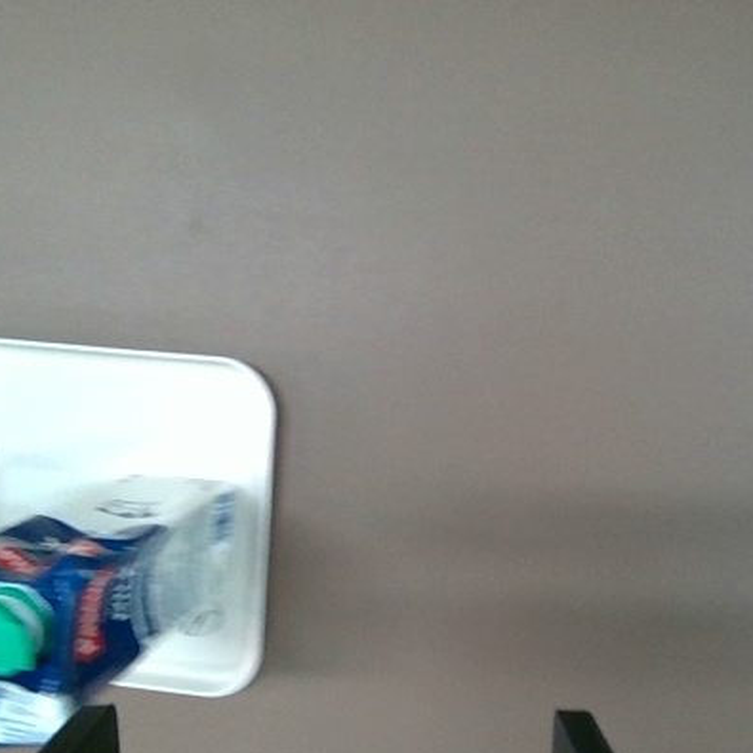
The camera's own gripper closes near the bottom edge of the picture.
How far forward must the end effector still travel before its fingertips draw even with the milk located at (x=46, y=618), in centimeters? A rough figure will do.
12 cm
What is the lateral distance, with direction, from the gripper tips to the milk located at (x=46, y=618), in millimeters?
121 mm left
